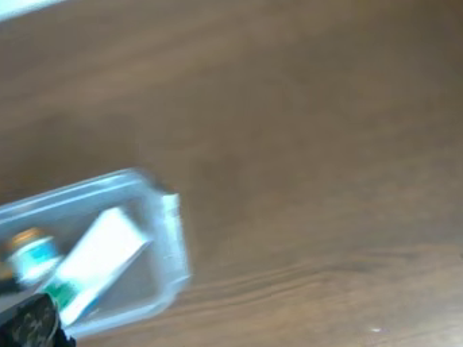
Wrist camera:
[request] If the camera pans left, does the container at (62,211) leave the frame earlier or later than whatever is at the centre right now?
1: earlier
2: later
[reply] 2
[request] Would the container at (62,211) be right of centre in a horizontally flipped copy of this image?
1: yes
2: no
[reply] 1
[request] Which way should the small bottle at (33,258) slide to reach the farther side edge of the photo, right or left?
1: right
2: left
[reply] 1
